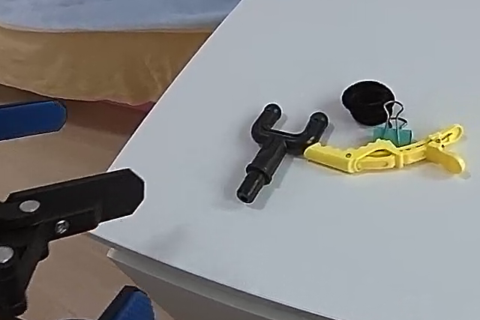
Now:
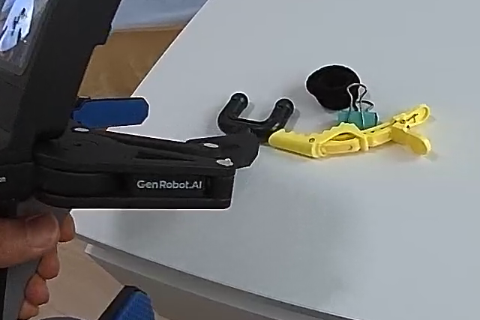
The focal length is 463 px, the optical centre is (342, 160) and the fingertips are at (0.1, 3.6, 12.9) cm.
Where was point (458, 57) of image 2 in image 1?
out of view
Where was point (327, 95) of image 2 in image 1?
[363, 110]
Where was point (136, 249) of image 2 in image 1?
[160, 255]
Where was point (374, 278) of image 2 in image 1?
[399, 290]
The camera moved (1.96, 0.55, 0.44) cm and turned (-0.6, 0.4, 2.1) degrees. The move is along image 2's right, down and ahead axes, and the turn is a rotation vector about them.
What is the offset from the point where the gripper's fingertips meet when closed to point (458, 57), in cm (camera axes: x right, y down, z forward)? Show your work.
Same point in image 1: out of view, so can't triangulate
Depth ≈ 33.8 cm
Right of the camera ≈ 8.9 cm
Down from the camera ≈ -7.9 cm
From the fingertips = (right, down, depth) − fingertips = (8.9, -7.9, 33.8) − (0.1, 3.6, 12.9) = (8.8, -11.5, 20.9) cm
Between the fingers? no
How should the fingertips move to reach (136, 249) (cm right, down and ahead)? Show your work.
Same point in image 1: (160, 255)
Lens distortion: too large to triangulate
Depth ≈ 27.2 cm
Right of the camera ≈ -13.2 cm
Down from the camera ≈ 5.7 cm
From the fingertips = (right, down, depth) − fingertips = (-13.2, 5.7, 27.2) − (0.1, 3.6, 12.9) = (-13.3, 2.1, 14.3) cm
Between the fingers? no
